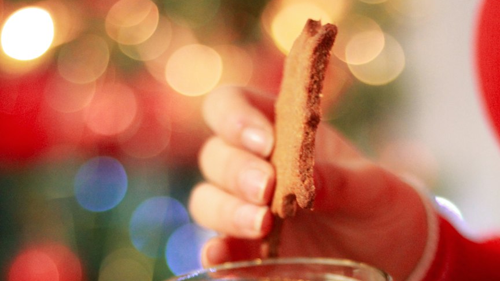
[INFO] the gingerbread cookie at (297, 121) depth (from camera): 443 mm.
[INFO] longest extent of the gingerbread cookie at (297, 121): 90 mm.
